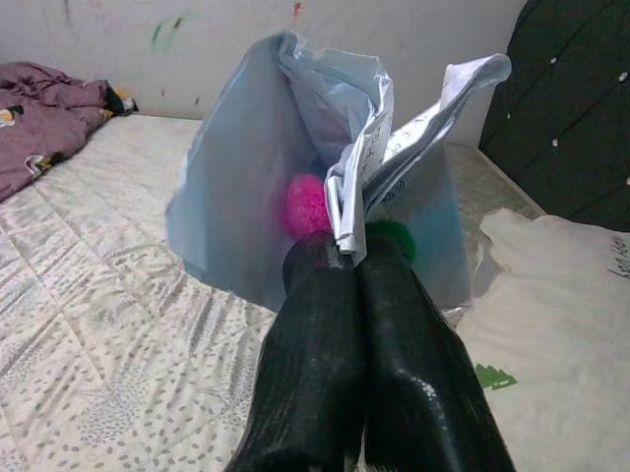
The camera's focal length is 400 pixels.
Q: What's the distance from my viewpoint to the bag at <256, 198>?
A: 4.2 in
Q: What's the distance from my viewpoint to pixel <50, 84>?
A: 50.7 in
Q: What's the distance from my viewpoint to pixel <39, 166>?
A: 37.4 in
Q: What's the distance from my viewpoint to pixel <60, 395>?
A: 18.8 in
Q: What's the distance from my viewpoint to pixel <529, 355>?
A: 16.9 in
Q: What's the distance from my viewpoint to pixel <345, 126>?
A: 4.6 in
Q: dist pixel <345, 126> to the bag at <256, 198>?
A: 1.4 in
